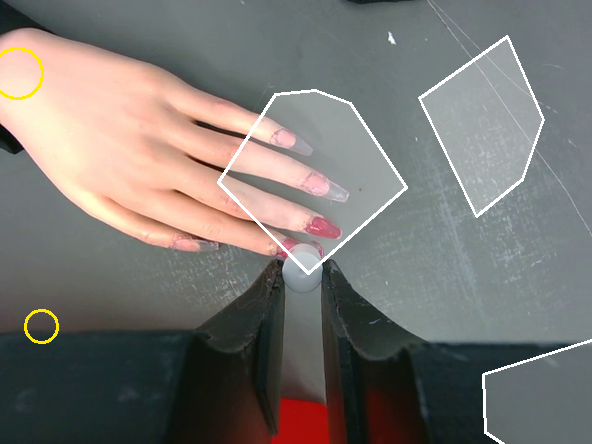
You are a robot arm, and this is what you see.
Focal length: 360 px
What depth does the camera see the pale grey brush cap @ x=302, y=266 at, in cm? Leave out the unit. 12
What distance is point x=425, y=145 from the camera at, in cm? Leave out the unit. 19
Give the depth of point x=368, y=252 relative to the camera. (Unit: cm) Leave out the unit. 20
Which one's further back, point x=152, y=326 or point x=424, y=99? point x=152, y=326
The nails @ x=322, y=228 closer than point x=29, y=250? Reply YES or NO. YES
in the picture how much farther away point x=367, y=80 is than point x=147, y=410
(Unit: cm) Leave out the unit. 16
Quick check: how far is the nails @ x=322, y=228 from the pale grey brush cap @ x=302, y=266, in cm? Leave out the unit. 7
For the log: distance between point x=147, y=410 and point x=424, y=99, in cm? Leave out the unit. 19
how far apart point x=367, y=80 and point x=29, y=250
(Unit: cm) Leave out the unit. 23
